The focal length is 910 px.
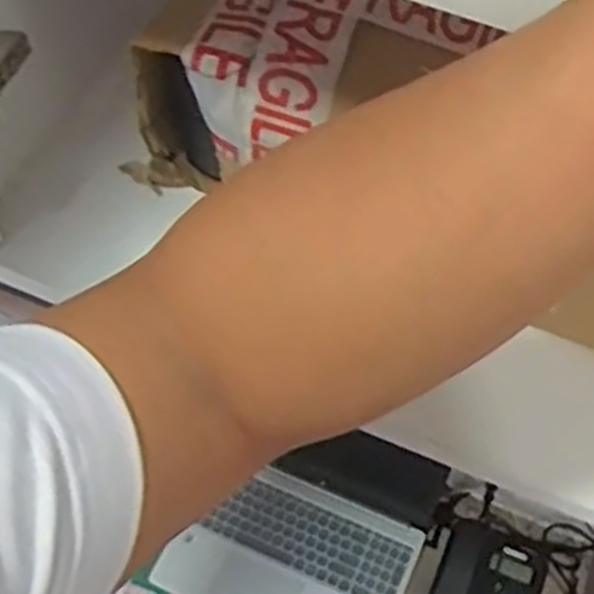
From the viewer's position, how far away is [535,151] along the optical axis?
230mm

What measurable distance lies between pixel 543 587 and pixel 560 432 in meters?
0.94

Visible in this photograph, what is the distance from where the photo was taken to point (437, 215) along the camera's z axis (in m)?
0.25

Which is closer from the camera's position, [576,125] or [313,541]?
[576,125]

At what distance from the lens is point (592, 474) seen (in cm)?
50.4

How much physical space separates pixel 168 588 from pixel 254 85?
1066 mm

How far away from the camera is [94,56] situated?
22.60 inches

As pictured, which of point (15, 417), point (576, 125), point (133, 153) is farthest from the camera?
point (133, 153)

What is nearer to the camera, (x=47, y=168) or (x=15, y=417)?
(x=15, y=417)

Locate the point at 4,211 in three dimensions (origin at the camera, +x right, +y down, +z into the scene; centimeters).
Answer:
(-19.2, -5.7, 60.9)

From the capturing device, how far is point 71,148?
2.022 ft

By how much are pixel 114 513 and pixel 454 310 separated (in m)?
0.11

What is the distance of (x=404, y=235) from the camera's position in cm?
25.8

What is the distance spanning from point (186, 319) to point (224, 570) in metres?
1.18

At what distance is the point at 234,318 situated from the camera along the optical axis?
0.965 feet

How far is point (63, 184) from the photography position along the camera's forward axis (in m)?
0.61

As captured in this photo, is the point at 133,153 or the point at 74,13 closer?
the point at 74,13

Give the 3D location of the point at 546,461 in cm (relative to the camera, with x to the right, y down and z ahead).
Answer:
(14.0, 9.2, 50.6)

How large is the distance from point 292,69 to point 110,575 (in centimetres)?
30.2

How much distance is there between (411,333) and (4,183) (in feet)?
1.33

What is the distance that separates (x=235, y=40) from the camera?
0.50 metres

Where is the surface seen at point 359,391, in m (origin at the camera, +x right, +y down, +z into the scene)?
(0.021, 0.031, 0.300)

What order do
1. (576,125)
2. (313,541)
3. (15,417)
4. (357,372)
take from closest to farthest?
(576,125), (15,417), (357,372), (313,541)
